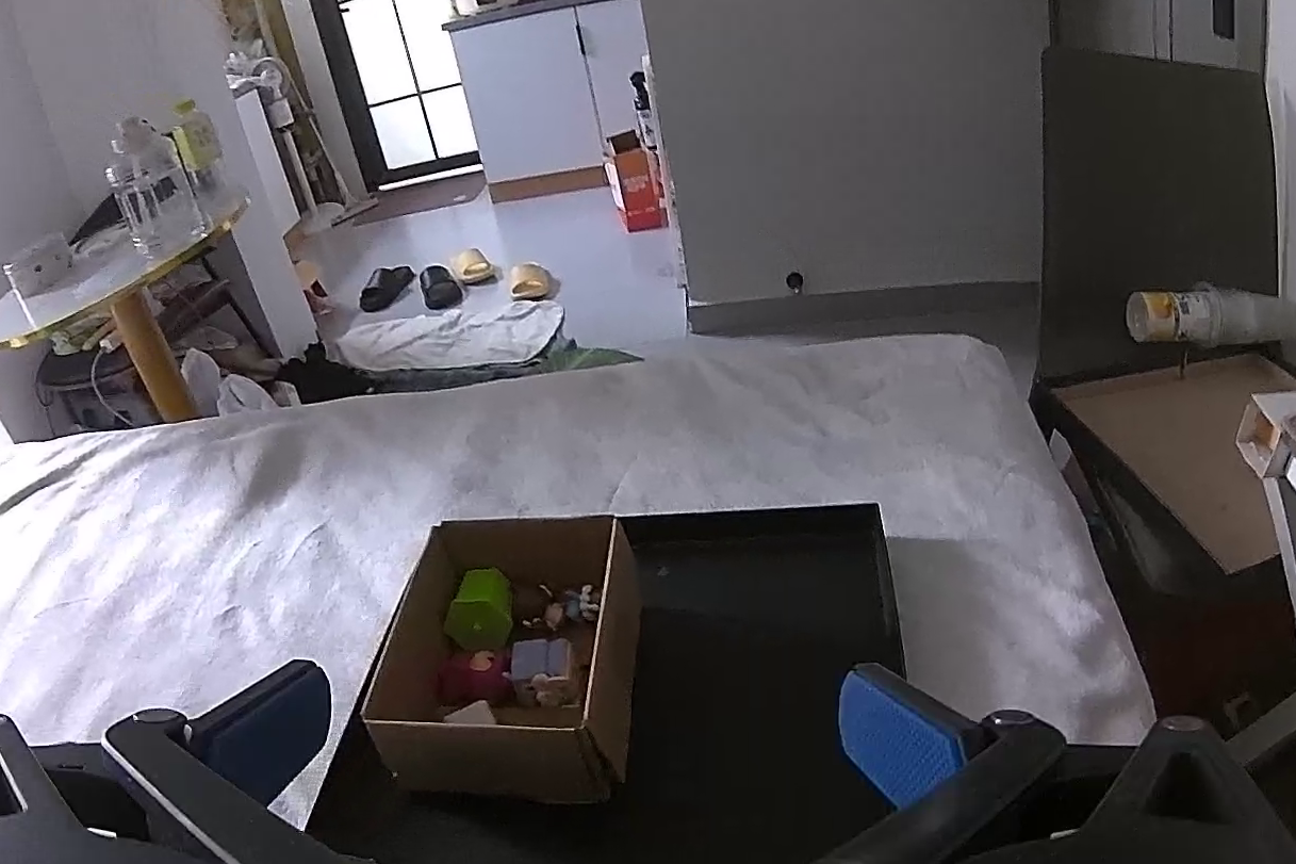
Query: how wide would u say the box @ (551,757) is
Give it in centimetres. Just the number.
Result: 17.8
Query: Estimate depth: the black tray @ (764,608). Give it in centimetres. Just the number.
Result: 61.8
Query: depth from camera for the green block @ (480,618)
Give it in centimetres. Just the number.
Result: 60.9
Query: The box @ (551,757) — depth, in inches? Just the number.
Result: 18.4
